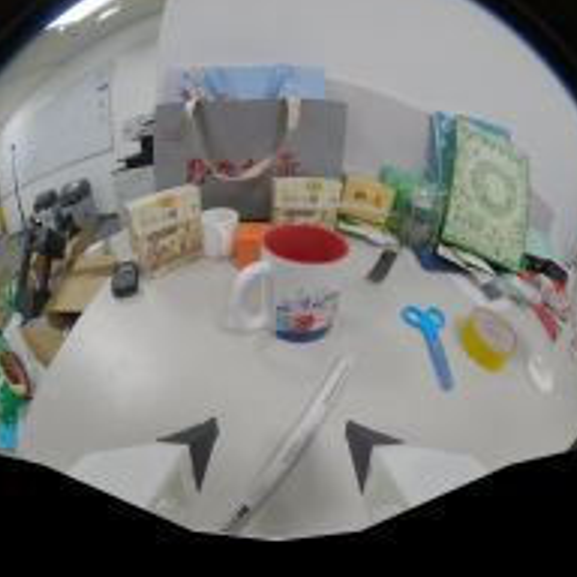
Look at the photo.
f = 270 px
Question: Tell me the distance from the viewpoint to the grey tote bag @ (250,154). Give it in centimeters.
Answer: 36.0 cm.

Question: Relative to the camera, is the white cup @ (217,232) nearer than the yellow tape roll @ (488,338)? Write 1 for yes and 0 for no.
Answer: 0

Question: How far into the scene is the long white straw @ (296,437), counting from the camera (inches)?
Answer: 6.9 in.

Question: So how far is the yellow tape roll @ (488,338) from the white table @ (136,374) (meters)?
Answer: 0.381 m.

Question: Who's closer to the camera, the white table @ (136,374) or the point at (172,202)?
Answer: The white table @ (136,374).

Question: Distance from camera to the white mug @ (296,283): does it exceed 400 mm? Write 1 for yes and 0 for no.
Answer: 0

